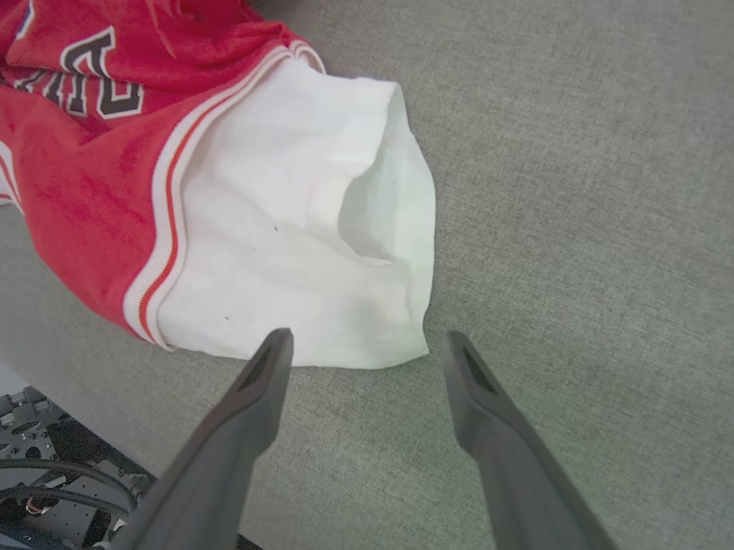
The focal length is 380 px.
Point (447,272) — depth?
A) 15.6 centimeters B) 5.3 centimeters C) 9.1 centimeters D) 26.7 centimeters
A) 15.6 centimeters
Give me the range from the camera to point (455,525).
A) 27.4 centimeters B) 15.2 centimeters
B) 15.2 centimeters
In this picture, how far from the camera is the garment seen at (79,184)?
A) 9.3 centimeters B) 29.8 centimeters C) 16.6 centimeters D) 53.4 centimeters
C) 16.6 centimeters
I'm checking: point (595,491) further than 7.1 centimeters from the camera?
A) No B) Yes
B) Yes
